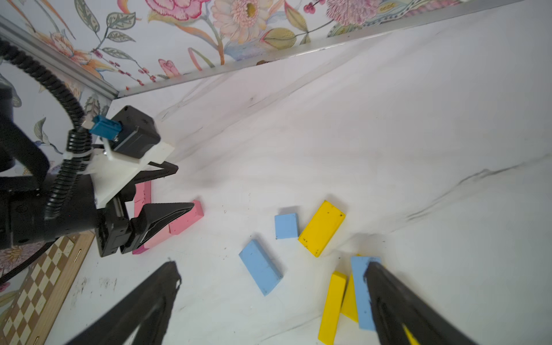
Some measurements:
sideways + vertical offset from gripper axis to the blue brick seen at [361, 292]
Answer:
right 9.2 centimetres; down 10.6 centimetres
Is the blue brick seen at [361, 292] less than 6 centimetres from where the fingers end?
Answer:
no
